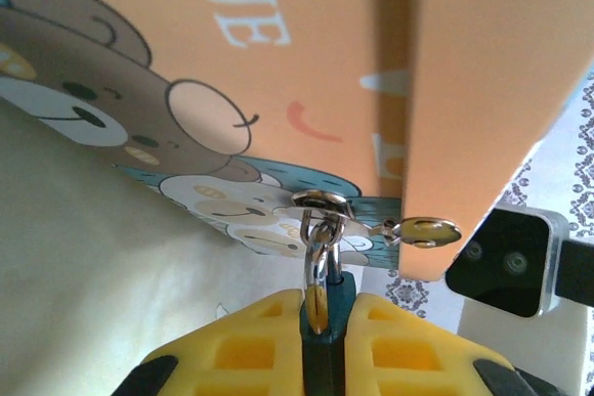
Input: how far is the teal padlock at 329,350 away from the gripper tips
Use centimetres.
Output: 1.9 cm.
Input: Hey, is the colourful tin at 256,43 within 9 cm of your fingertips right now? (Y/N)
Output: Y.
